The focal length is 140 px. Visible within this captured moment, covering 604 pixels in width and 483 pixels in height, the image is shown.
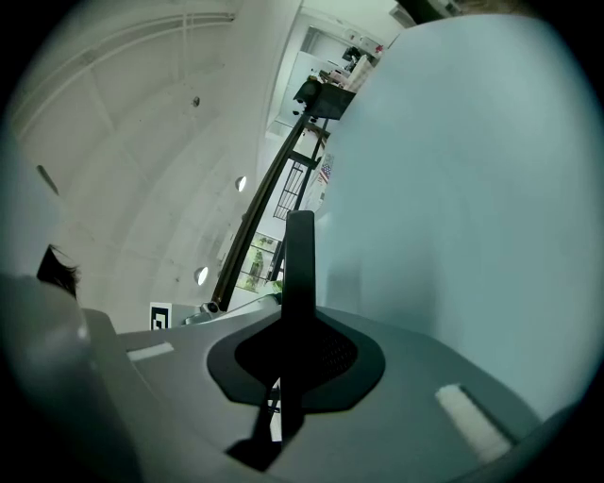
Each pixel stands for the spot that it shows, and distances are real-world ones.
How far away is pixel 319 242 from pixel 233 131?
469.5 cm

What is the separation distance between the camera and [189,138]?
2333 mm

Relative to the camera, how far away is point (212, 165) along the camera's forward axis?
12.094 feet

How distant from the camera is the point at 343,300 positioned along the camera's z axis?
18.0 cm

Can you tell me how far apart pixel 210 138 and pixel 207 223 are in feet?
9.522

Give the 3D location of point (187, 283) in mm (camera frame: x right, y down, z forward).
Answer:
(-4175, 1741, 4147)

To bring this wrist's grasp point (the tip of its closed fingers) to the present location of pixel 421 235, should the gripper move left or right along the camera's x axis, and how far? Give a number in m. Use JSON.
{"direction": "right", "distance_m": 0.115}

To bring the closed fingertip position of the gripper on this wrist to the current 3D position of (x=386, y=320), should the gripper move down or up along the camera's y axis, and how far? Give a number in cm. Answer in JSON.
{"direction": "down", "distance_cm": 2.6}

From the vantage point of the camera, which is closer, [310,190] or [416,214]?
[416,214]

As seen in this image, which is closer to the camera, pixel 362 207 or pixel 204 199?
pixel 362 207

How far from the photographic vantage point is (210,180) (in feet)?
12.915

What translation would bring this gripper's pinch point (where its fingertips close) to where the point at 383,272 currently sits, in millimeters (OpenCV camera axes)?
(93, -14, 30)

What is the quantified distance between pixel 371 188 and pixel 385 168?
1.51 inches

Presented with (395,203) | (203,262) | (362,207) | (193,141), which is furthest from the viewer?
(203,262)

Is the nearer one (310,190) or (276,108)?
(310,190)

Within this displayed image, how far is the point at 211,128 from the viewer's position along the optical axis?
285.5 centimetres

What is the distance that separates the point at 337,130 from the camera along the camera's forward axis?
2.130ft

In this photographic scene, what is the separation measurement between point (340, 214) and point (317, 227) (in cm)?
11.4

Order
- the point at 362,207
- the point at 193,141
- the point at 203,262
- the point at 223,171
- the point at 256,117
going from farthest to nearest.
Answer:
the point at 203,262, the point at 223,171, the point at 256,117, the point at 193,141, the point at 362,207

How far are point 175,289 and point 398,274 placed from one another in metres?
5.622

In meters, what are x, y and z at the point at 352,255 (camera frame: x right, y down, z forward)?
(0.072, 0.029, 0.200)

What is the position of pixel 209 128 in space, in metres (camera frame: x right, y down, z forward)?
(-2.436, -2.799, 2.793)

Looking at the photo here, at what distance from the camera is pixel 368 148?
0.260m

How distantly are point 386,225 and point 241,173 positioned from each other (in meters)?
5.886

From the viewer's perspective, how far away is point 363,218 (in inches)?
8.11

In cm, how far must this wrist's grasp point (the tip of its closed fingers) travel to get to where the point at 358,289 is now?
9.5

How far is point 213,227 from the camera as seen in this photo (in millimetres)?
5188
